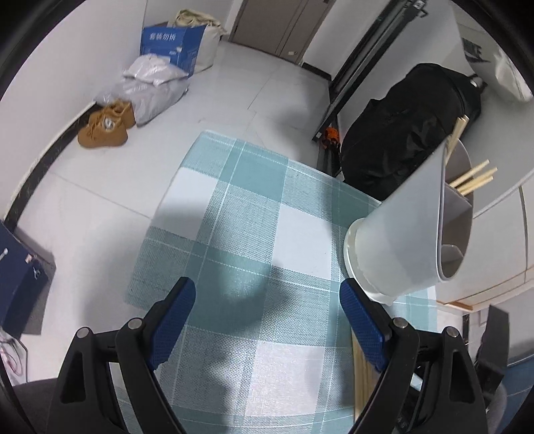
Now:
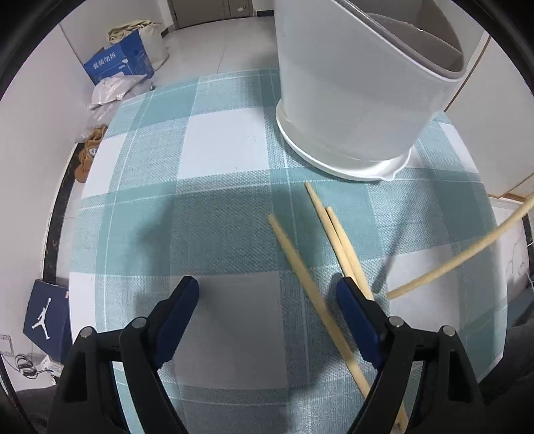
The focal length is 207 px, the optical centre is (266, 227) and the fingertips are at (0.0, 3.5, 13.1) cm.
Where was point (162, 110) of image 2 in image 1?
[254, 176]
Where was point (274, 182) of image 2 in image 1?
[332, 291]
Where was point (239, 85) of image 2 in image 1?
[318, 189]
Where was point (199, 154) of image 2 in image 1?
[288, 249]
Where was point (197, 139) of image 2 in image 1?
[286, 232]
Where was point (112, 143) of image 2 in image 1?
[197, 179]
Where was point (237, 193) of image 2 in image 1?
[310, 292]
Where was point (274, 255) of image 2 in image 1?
[325, 337]
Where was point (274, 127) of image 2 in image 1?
[336, 247]
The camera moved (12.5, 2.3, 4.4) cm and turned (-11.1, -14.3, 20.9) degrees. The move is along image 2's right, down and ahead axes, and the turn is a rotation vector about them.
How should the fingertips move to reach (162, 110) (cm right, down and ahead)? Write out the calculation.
Same point in image 1: (254, 176)
Lens distortion: too large to triangulate
Depth: about 17.2 cm
Right of the camera: about -11.0 cm
Down from the camera: about -12.5 cm
From the fingertips = (right, down, depth) - fingertips = (-11.0, -12.5, 17.2) - (0.0, 3.5, 13.1) = (-11.0, -16.0, 4.1) cm
If I closed now, would that point be between the fingertips? no
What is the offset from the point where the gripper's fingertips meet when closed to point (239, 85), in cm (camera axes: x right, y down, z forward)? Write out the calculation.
Same point in image 1: (318, 189)
Lens distortion: too large to triangulate
Depth: about 17.8 cm
Right of the camera: about -2.8 cm
Down from the camera: about -15.0 cm
From the fingertips = (right, down, depth) - fingertips = (-2.8, -15.0, 17.8) - (0.0, 3.5, 13.1) = (-2.8, -18.5, 4.7) cm
If I closed now, would that point be between the fingertips? no
